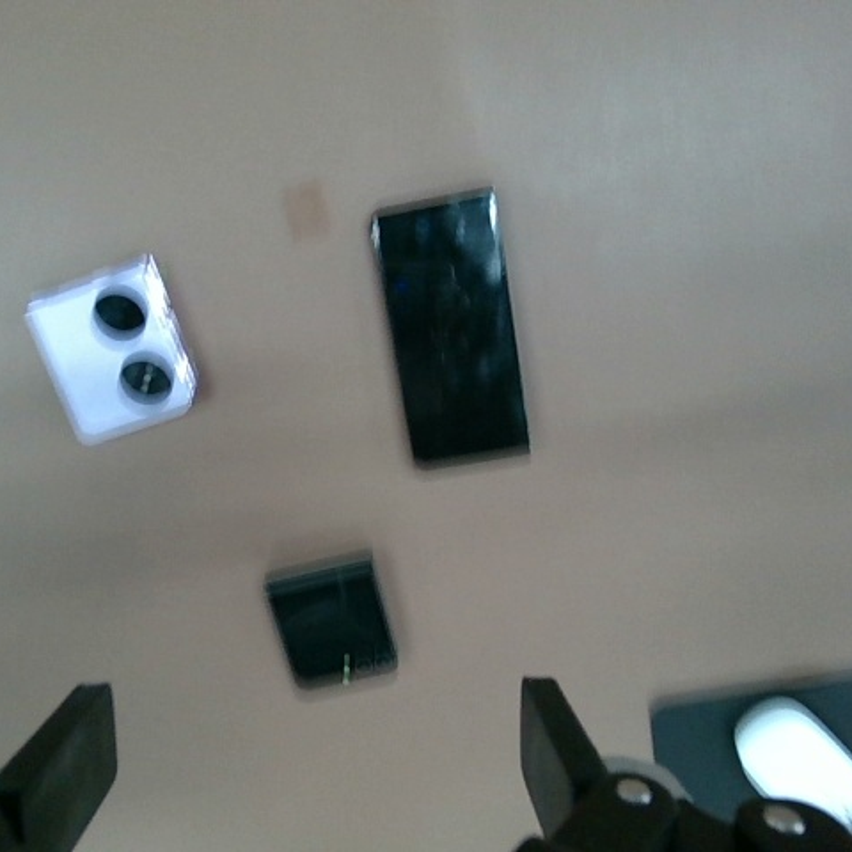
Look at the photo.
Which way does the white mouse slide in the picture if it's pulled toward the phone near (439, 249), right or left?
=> left
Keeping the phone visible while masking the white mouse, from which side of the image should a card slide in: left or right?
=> right
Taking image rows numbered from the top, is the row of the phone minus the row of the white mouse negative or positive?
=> negative
